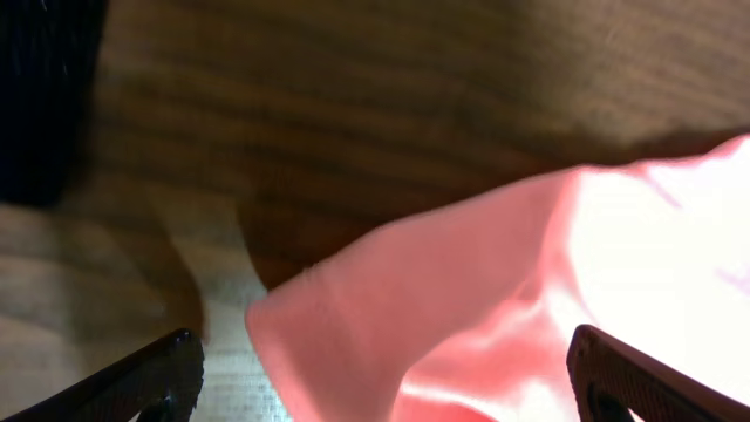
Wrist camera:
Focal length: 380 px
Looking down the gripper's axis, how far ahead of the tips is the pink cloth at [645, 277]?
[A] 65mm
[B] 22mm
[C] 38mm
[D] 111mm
C
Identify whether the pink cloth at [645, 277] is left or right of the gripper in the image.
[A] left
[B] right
B
